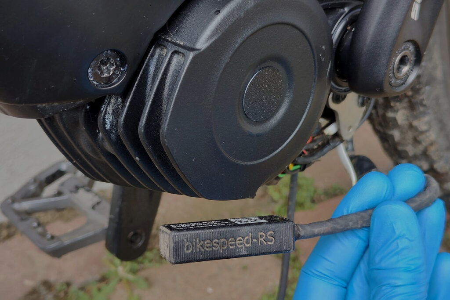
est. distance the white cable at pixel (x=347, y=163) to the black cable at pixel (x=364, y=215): 9.4 centimeters
